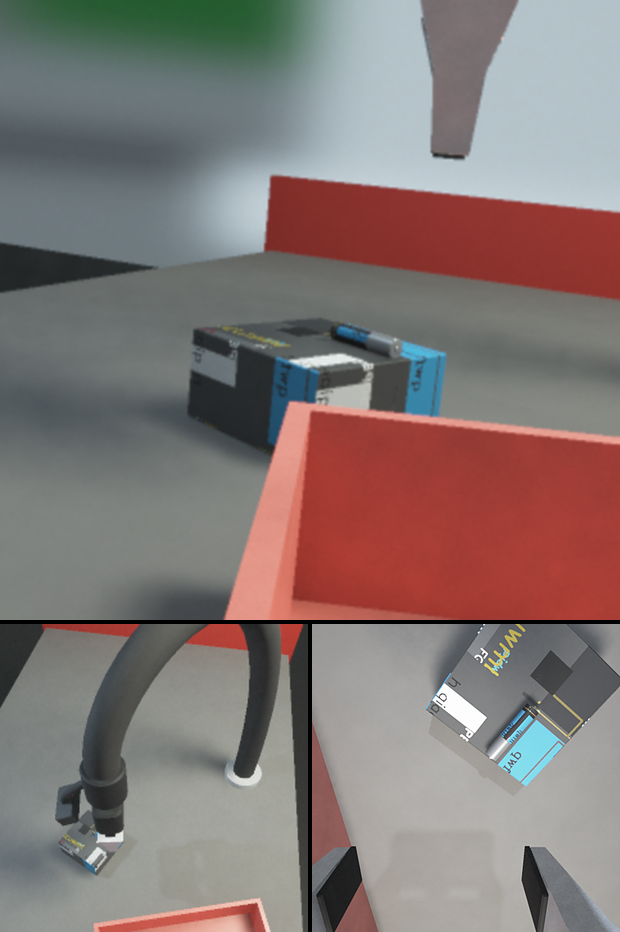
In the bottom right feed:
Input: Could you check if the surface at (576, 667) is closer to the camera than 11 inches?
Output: yes
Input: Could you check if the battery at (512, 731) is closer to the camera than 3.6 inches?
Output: no
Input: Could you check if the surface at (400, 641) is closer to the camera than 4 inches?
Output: no
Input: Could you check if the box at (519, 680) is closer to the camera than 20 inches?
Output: yes
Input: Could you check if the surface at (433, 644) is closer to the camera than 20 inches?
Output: yes
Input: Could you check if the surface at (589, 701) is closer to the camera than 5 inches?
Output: no
